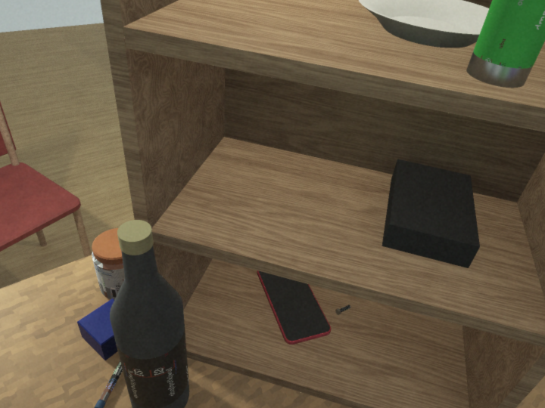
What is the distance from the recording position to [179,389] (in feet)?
1.739

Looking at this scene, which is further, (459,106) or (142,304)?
(142,304)

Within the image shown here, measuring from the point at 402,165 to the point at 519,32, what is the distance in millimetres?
288

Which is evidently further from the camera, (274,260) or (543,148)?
(543,148)

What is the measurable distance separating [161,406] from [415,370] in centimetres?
35.8

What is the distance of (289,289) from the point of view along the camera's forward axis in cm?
71.2

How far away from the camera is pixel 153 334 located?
43.8cm

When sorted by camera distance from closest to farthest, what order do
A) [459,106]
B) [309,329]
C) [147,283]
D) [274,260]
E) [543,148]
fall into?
[459,106] → [147,283] → [274,260] → [543,148] → [309,329]

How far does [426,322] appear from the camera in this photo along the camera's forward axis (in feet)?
2.265

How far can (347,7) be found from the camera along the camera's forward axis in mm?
465

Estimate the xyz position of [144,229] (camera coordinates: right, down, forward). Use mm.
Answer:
(-117, 23, 397)

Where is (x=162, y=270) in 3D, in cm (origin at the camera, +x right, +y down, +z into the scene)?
(-14.0, 8.6, 54.9)

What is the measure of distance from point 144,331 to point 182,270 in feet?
0.621

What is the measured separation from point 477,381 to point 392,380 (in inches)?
4.44

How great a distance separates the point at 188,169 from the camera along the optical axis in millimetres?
552

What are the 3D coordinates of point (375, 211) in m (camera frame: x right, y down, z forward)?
(0.133, 0.009, 0.548)

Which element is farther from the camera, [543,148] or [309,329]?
[309,329]

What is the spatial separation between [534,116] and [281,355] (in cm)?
46.4

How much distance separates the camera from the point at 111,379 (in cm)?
58.3

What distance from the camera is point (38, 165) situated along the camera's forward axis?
2.552 metres

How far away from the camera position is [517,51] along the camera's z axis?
0.989 ft

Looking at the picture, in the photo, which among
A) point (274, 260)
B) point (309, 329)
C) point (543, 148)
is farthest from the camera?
point (309, 329)

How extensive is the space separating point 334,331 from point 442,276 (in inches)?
9.73
